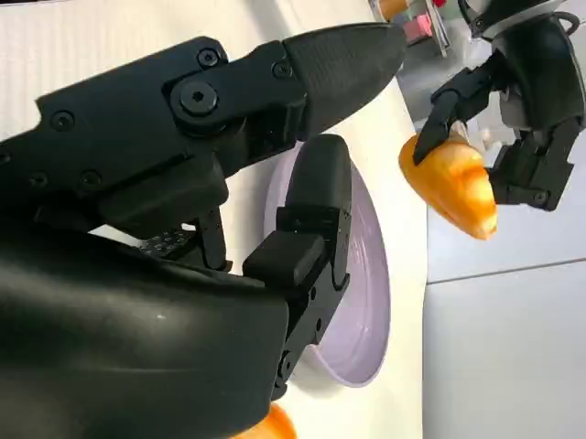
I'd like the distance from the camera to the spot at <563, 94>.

about 9.1 inches

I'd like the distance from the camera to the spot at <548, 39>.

about 9.0 inches

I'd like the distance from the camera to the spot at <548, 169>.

about 10.2 inches

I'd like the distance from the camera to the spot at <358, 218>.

about 15.8 inches

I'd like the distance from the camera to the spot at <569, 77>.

about 8.9 inches

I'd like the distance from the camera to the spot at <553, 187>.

about 10.4 inches

